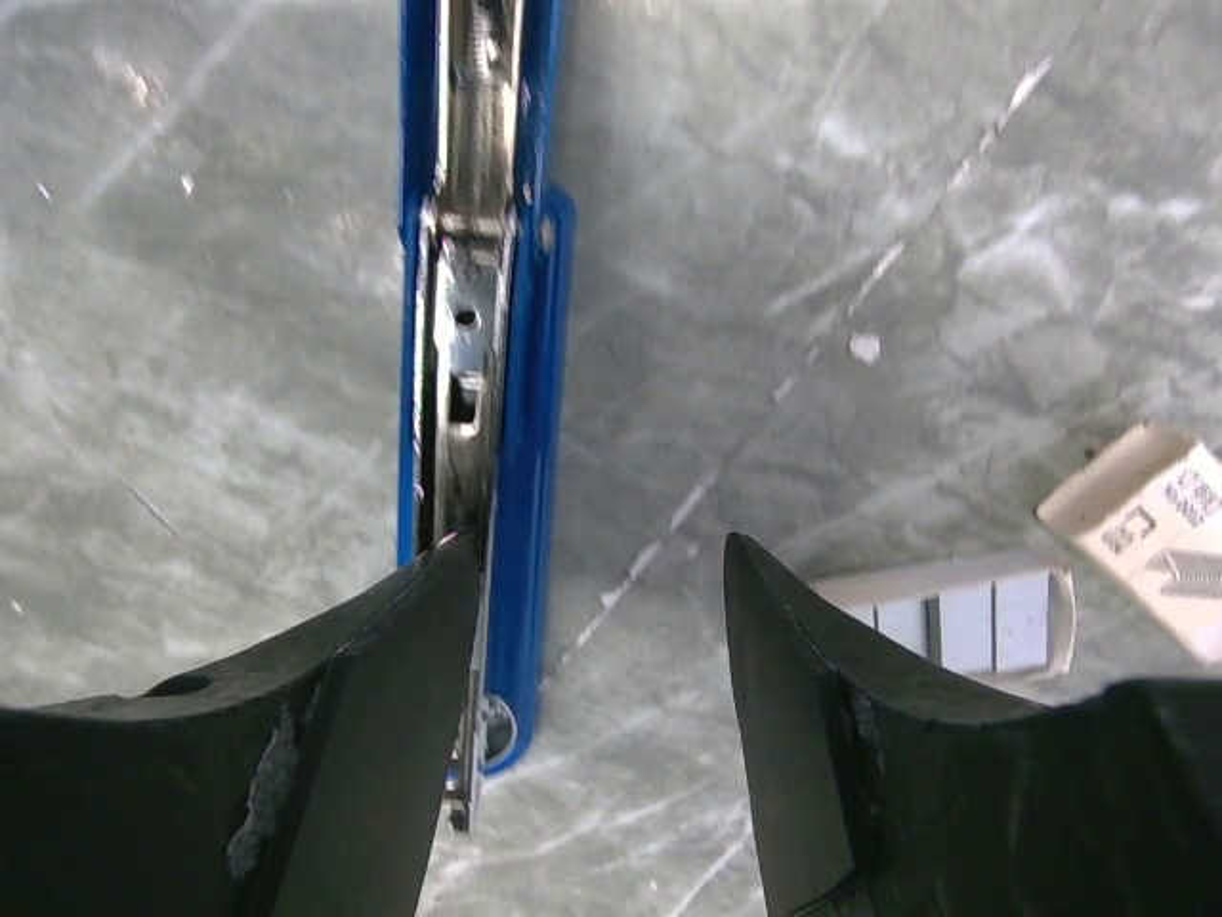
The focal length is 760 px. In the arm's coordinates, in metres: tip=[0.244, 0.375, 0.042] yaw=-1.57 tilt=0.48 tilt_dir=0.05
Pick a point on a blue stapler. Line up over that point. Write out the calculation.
Blue stapler: at (485, 228)
Where the gripper would land: (605, 487)
Offset right in the picture ≈ -0.017 m
Offset up in the picture ≈ 0.061 m
Picture right, in the arm's axes = (cos(yaw), sin(yaw)) = (cos(-1.57), sin(-1.57)) = (0.001, -1.000)
Picture up, in the arm's axes = (-sin(yaw), cos(yaw)) = (1.000, 0.001)
Move = offset right · picture right + offset up · picture up = -0.017 · (0.001, -1.000) + 0.061 · (1.000, 0.001) = (0.061, 0.017) m
Goal = tip + move = (0.244, 0.375) + (0.061, 0.017) = (0.305, 0.392) m
Length of the move = √(0.061² + 0.017²) = 0.063 m
Lined up before moving (within 0.02 m)? 0.063 ≥ 0.02, so no
